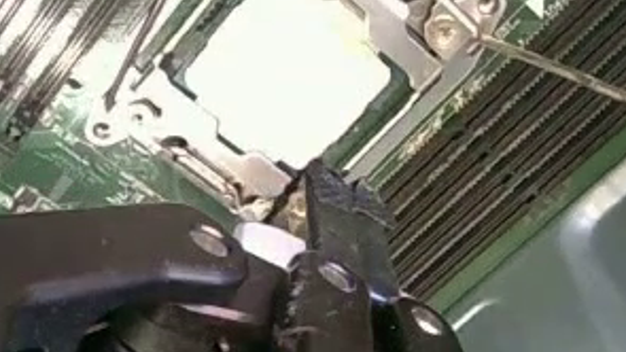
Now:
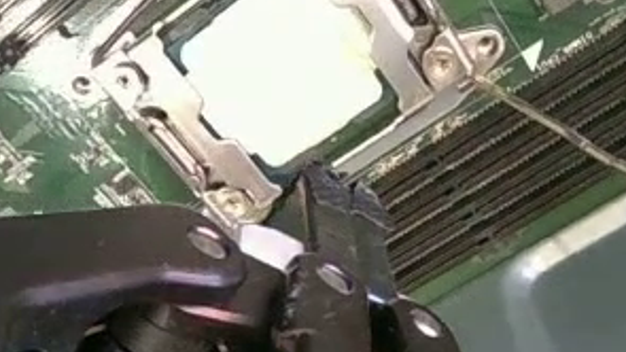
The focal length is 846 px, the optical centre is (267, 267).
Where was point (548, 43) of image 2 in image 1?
out of view
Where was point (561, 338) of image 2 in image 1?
out of view
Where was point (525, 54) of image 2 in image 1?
[529, 2]
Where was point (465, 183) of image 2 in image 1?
[498, 145]
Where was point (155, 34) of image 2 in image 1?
[158, 67]
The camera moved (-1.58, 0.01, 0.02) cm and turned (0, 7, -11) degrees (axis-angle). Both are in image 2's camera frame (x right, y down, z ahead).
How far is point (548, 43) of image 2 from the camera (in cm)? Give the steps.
In image 1: out of view, so can't triangulate
Depth by eye ≈ 22.2 cm
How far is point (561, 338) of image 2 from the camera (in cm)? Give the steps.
In image 1: out of view, so can't triangulate
Depth by eye ≈ 22.7 cm
